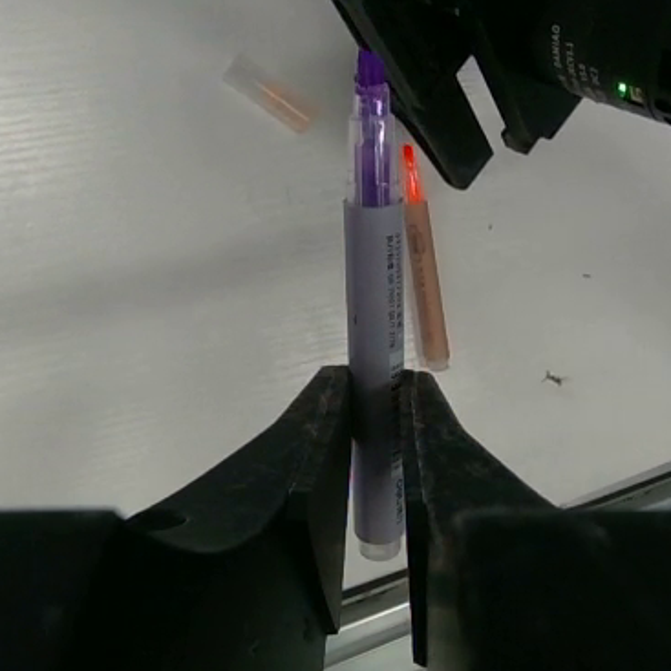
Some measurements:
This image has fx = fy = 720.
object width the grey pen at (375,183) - 0.011 m
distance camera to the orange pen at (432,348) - 0.345 m
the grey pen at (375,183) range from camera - 0.131 m
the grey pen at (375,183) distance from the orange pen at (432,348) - 0.219 m
